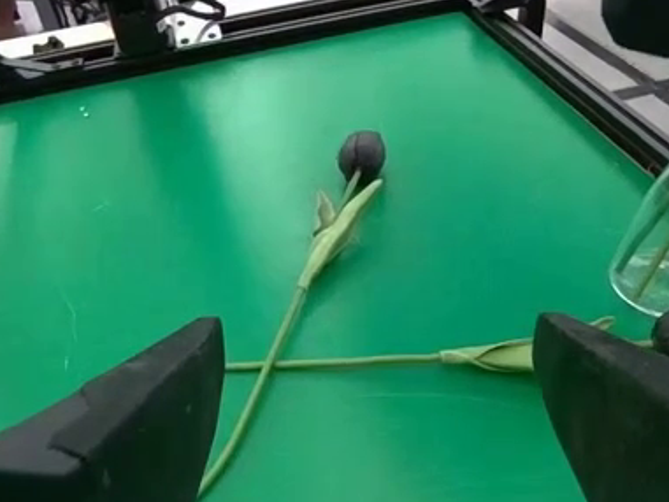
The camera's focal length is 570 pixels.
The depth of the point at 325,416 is 30 cm.
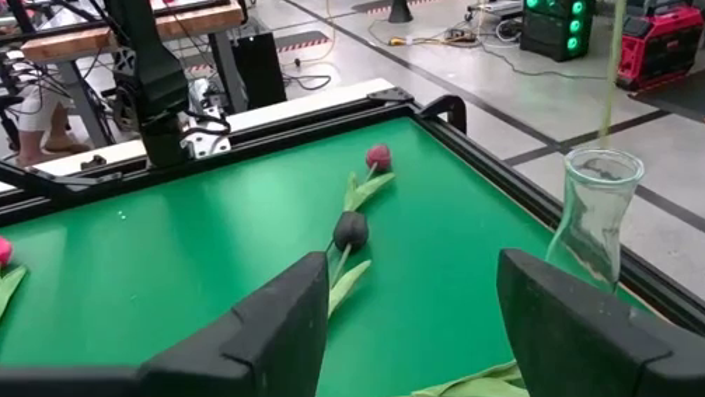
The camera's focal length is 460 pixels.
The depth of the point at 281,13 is 555 cm.
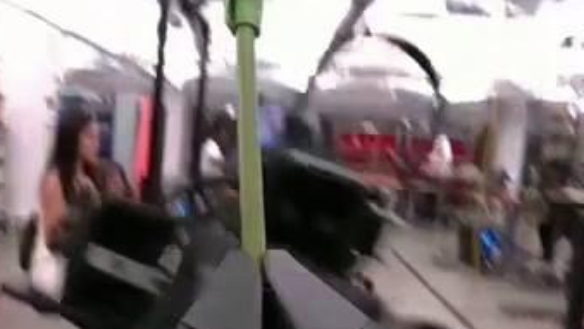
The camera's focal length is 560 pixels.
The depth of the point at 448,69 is 466 cm.
